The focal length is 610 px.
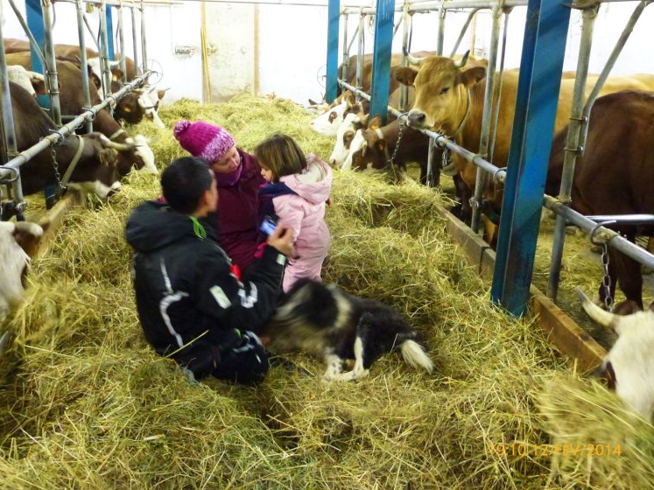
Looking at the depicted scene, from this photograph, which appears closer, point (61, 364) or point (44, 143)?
point (61, 364)

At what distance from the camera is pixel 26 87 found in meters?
6.36

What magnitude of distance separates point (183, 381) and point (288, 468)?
0.65m

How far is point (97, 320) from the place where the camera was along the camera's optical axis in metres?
3.31

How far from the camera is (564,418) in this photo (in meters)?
2.32

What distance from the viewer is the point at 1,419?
260 cm

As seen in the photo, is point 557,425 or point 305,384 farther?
point 305,384

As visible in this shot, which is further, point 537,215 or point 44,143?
point 44,143

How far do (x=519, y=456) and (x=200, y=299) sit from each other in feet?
4.51

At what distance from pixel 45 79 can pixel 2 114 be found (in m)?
1.69

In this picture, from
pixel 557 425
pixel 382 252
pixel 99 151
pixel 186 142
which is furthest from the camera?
pixel 99 151

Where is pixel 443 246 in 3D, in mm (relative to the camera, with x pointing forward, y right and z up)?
(4497, 861, -10)

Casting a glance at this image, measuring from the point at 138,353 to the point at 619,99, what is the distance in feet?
10.9

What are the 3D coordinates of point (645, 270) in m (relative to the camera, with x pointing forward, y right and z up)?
(5.18, 2.71, -0.22)

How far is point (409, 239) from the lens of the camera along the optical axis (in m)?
4.64

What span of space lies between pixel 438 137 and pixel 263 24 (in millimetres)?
11679

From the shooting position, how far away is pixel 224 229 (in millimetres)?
3657

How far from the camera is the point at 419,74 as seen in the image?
5477mm

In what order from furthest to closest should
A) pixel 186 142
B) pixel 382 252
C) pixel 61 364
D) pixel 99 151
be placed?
1. pixel 99 151
2. pixel 382 252
3. pixel 186 142
4. pixel 61 364

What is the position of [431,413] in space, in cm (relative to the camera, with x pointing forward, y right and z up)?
(261, 45, -72)

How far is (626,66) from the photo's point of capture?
939 centimetres

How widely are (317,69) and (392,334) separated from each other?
1378 cm

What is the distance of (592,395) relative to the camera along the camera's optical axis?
2320 millimetres
